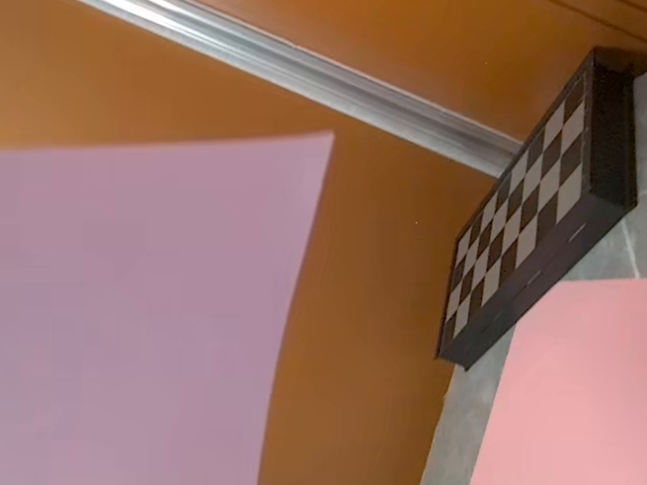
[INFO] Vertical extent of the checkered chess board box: 4.0 centimetres
